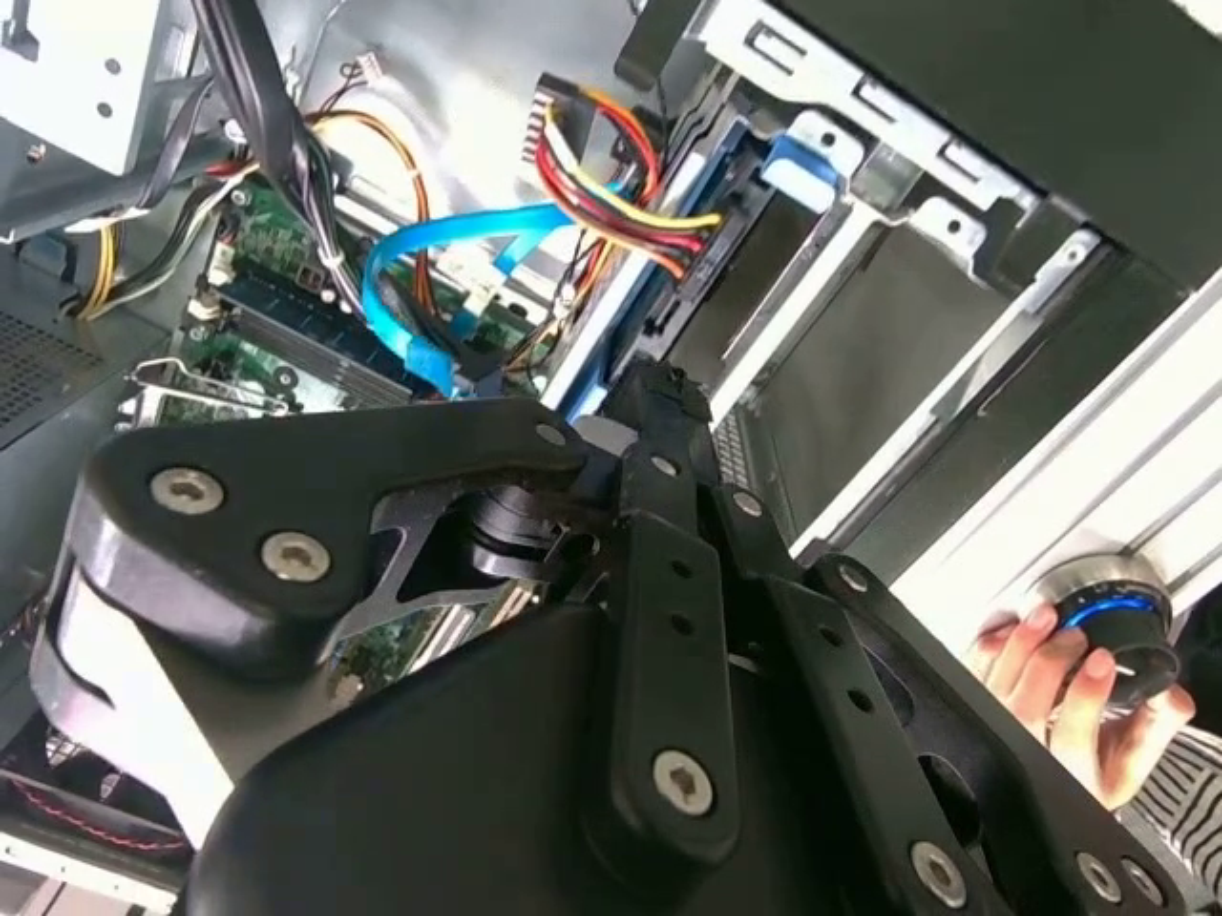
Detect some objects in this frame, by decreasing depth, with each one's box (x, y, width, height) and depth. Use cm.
- green motherboard: [231, 181, 302, 172]; 32.9 cm
- black cable bundle: [109, 187, 103, 113]; 32.8 cm
- blue flat cable: [493, 229, 59, 48]; 28.5 cm
- black cable bundle: [134, 78, 80, 132]; 23.6 cm
- black cable bundle: [193, 0, 168, 311]; 19.0 cm
- blue flat cable: [361, 204, 210, 193]; 17.3 cm

